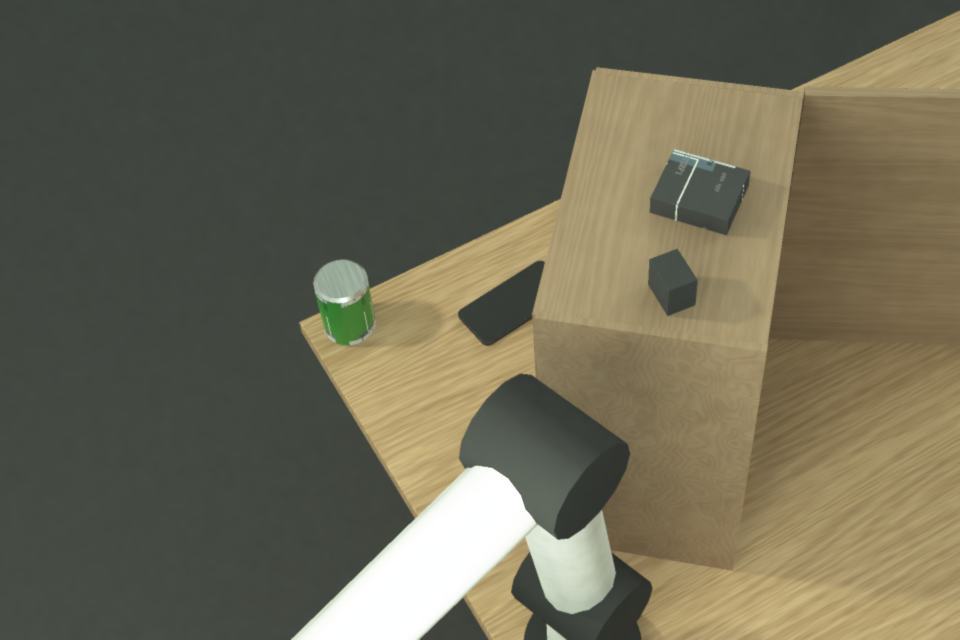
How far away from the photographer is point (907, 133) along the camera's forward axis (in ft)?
6.064

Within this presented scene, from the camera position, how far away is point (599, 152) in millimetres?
1778

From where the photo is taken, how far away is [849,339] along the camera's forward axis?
2.190 metres

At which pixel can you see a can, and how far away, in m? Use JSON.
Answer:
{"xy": [345, 302], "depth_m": 2.155}

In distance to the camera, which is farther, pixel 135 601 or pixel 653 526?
pixel 135 601

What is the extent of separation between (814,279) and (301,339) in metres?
1.431

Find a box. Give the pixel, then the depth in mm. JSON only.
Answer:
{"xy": [699, 192], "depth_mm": 1701}

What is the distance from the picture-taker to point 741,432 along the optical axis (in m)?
1.741

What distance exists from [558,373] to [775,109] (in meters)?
0.394

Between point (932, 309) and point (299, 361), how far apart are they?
4.857 feet

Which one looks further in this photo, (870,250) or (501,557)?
(870,250)

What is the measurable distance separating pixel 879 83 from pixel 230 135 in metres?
1.643

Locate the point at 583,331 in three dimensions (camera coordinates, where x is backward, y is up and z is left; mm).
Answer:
(-1651, -12, -107)

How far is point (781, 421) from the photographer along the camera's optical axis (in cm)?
212.8

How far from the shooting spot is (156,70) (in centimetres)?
374.3

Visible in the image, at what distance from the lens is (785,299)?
2.127 metres

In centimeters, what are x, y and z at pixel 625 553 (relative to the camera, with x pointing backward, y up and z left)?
(-202.8, -29.7, -18.5)

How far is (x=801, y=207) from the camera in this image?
197.0 cm
